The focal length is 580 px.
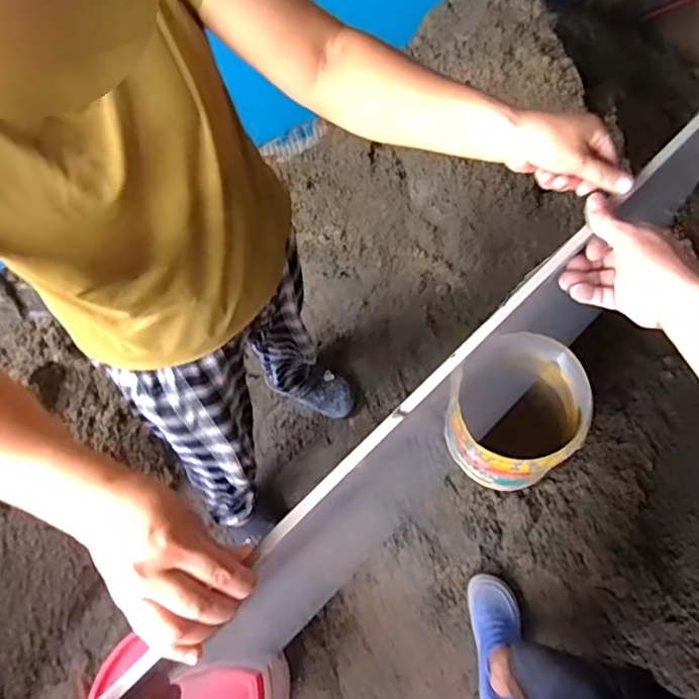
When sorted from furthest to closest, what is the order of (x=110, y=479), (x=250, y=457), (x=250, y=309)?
(x=250, y=457), (x=250, y=309), (x=110, y=479)

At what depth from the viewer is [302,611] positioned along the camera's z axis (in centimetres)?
140.9

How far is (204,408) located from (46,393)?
2.456 ft

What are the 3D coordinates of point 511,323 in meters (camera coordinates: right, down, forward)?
(0.400, -0.067, 1.398)

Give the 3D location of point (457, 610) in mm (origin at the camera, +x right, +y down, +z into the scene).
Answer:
(255, 604, 1394)

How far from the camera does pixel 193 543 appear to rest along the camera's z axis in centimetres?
41.7

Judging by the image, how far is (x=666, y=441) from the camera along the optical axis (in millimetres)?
1409

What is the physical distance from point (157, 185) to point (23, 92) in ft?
0.45

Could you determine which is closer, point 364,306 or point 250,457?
point 250,457

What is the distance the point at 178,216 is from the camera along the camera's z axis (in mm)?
615

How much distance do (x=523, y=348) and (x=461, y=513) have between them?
443mm

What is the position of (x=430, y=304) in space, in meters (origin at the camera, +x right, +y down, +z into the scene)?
(0.248, -0.141, 1.734)

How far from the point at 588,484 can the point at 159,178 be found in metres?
1.23

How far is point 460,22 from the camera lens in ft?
5.22

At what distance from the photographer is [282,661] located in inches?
52.94

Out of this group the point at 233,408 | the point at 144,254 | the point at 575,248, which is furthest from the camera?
the point at 233,408

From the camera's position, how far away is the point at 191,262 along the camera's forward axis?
2.185 ft

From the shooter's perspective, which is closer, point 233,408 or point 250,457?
point 233,408

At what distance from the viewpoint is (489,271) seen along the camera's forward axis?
5.341ft

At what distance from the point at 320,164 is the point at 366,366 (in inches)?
27.37

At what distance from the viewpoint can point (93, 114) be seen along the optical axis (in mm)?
509

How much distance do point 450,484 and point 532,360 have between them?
1.268 feet

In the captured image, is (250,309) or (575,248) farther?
(250,309)
